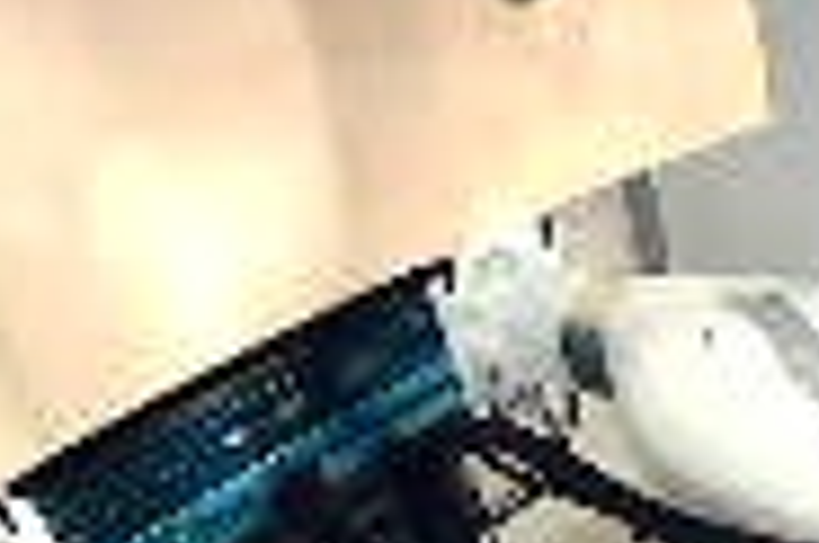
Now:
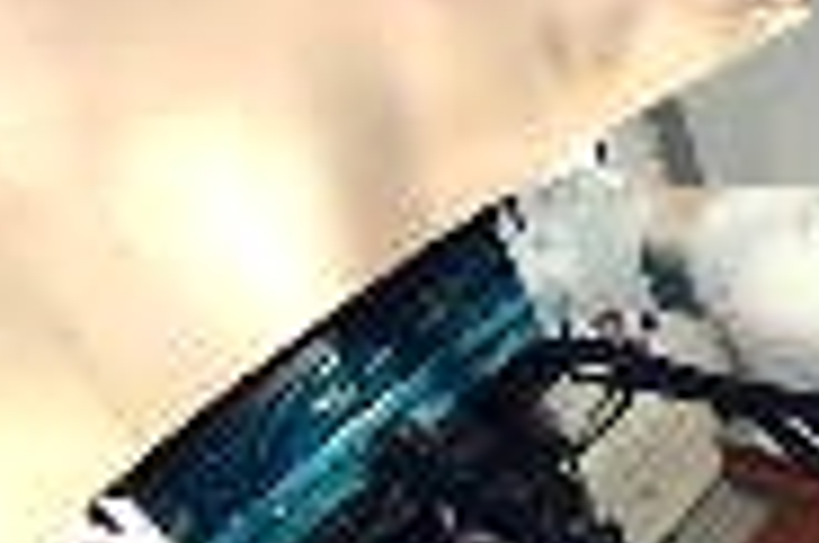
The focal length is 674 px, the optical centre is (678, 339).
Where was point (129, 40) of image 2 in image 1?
[96, 61]
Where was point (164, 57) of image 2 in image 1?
[127, 83]
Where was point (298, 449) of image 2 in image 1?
[202, 480]
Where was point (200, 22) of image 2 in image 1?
[165, 54]
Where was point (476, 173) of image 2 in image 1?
[416, 235]
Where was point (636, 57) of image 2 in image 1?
[589, 143]
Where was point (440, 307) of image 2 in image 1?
[362, 360]
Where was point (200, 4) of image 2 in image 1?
[168, 38]
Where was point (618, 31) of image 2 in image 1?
[573, 115]
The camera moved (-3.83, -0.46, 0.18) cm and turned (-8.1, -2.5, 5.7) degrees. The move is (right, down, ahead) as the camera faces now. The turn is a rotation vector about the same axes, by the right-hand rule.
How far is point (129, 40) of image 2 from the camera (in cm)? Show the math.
Same point in image 1: (96, 61)
Lens distortion: too large to triangulate
Depth ≈ 26.2 cm
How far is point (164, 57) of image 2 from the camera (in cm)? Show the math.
Same point in image 1: (127, 83)
Lens distortion: too large to triangulate
Depth ≈ 27.8 cm
